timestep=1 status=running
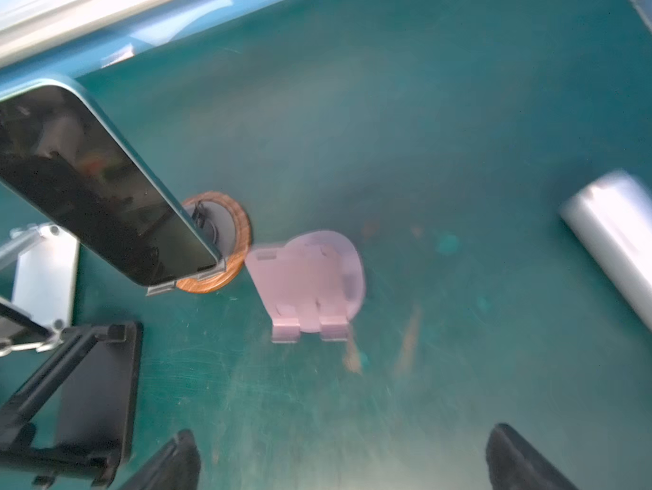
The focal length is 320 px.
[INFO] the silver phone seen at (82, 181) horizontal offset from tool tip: 5 inches left.
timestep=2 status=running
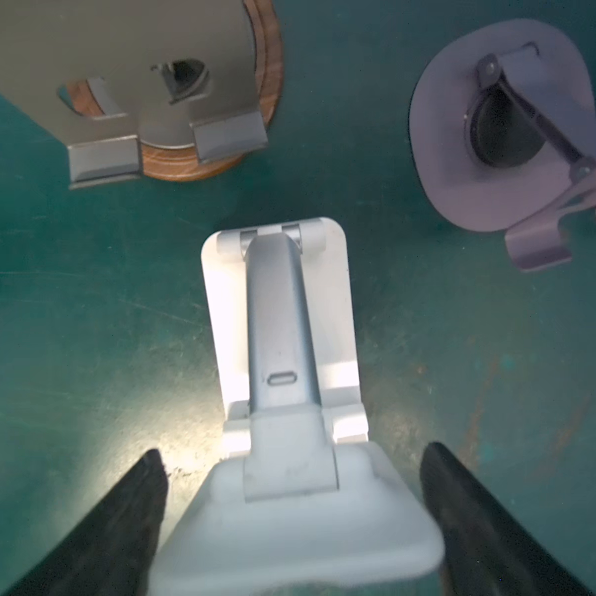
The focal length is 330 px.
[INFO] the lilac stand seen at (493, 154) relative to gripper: 4 inches right, 3 inches up, 4 inches forward.
